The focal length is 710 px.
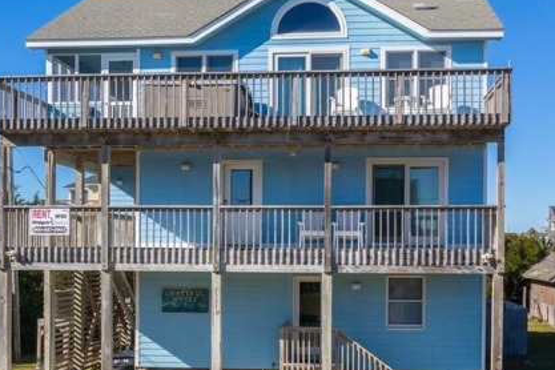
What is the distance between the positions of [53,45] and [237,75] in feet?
16.2

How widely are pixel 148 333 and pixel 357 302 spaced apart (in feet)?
15.5

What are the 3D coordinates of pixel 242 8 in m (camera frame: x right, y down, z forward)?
(-0.80, -3.95, 16.04)

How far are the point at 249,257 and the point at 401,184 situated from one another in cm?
412

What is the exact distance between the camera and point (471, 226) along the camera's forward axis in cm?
1584

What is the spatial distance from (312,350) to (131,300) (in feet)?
15.2

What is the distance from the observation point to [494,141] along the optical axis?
13977 millimetres

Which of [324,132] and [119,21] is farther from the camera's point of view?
[119,21]

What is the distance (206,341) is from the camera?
52.0ft

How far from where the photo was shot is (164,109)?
14090 mm

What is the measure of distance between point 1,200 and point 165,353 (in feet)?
16.8

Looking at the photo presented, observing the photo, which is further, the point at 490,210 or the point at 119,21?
the point at 119,21

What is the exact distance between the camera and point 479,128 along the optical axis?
13.8 m

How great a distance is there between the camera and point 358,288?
15836mm

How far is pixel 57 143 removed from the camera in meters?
14.2

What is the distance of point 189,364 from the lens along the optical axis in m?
15.8

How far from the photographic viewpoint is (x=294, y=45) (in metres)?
16.5

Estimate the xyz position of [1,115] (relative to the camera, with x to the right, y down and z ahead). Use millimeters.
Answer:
(-5557, -1426, 13768)

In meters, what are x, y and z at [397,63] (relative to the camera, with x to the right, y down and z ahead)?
(2.64, -2.73, 16.54)

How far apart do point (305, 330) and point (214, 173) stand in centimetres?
385
